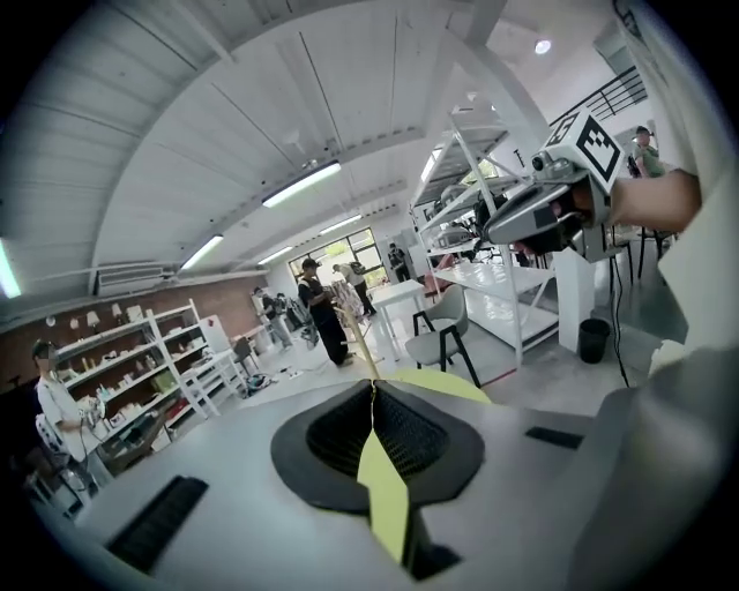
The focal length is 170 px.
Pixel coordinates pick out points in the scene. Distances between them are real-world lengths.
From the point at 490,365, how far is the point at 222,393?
13.854ft

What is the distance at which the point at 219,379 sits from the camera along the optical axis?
8.407 ft

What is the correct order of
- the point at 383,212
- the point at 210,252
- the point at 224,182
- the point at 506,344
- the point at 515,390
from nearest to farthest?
the point at 515,390 < the point at 506,344 < the point at 224,182 < the point at 210,252 < the point at 383,212

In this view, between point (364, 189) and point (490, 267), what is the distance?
3143 mm

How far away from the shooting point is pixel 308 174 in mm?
1915

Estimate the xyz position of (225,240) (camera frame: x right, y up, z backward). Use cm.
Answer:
(-313.8, 116.0, -304.1)

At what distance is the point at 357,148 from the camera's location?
2.133m

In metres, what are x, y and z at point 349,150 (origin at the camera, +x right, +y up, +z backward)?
(-0.324, 2.126, -2.141)

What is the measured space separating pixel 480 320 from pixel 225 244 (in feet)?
16.230

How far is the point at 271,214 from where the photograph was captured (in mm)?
3060

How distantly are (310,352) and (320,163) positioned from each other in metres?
3.391

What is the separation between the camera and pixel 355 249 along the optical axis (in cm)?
449.8

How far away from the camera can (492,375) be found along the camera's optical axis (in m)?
1.208

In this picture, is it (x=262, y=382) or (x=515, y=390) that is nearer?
(x=515, y=390)

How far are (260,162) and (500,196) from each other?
2588 mm

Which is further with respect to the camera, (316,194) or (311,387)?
(316,194)

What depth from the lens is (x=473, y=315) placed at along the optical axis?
79.42 inches

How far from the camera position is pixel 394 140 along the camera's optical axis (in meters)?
2.094

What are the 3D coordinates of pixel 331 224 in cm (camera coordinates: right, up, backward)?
(-103.4, 184.3, -436.1)

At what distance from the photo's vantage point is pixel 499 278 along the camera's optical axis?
61.57 inches

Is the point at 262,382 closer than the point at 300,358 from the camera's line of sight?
Yes

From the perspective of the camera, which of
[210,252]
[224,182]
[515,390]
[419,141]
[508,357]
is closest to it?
[515,390]

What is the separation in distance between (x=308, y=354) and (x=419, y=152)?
444.4 centimetres
